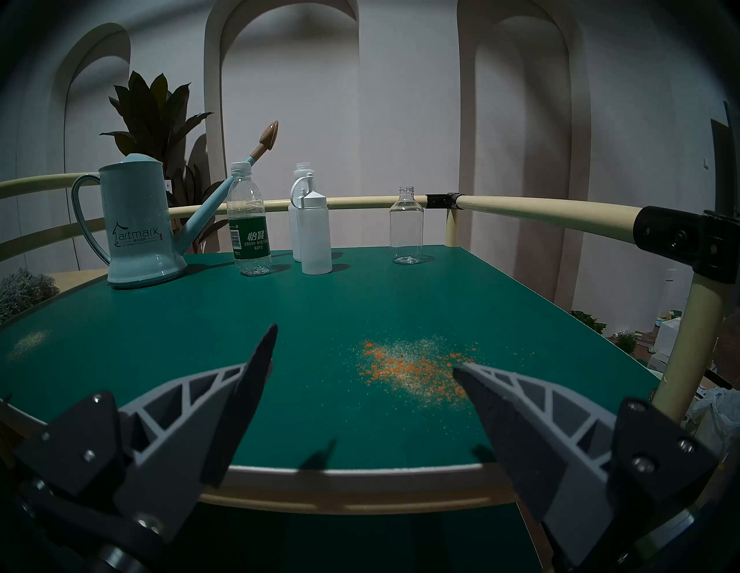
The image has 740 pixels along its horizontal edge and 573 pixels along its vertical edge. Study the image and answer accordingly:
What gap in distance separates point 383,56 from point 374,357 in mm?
1557

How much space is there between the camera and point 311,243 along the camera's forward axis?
44.8 cm

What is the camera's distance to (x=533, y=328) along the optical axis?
0.864ft

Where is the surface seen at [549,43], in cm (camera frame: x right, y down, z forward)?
(111.7, -148.6, 134.7)

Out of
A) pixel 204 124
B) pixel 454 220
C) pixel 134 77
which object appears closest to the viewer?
pixel 454 220

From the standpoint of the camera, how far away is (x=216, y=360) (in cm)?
22.7

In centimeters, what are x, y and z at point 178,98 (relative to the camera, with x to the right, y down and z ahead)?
(-83.7, -83.7, 107.4)

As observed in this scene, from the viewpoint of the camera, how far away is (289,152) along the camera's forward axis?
1.533m

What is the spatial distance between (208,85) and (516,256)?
202.9 cm

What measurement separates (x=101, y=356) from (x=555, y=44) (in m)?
2.385

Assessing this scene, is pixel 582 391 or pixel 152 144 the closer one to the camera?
pixel 582 391

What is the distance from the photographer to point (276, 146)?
152.2 centimetres

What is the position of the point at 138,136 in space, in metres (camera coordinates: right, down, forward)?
(-1.007, -0.666, 1.055)

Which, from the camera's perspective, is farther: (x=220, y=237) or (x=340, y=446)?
(x=220, y=237)

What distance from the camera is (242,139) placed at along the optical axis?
1506 mm

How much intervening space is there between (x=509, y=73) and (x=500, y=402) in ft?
6.594

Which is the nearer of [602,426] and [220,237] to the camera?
[602,426]

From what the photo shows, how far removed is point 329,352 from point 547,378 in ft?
0.553

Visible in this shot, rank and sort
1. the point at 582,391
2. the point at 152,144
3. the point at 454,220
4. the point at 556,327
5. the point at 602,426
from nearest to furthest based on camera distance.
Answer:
the point at 602,426 < the point at 582,391 < the point at 556,327 < the point at 454,220 < the point at 152,144

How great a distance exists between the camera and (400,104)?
51.70 inches

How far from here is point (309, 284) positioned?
41.9 centimetres

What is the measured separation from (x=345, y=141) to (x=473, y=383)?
1.656m

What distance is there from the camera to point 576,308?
162.8cm
